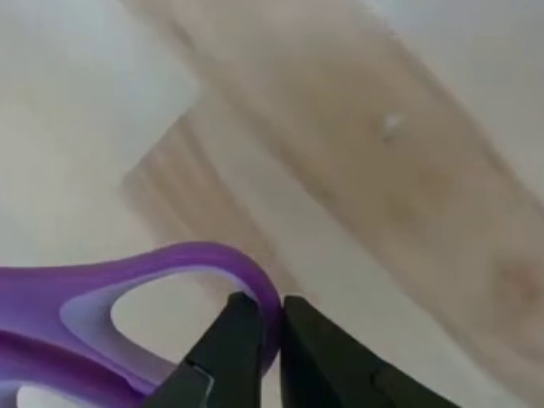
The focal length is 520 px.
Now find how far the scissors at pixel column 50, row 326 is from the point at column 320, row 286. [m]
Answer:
Approximately 0.077 meters.
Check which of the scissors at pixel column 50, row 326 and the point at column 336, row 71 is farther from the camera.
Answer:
The point at column 336, row 71, I'd say.
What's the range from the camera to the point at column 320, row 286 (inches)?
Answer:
Roughly 5.8 inches.
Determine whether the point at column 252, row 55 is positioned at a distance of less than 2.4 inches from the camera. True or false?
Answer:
false
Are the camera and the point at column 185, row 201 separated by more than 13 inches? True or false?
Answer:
false
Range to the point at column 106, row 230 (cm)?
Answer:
15.1 centimeters from the camera.
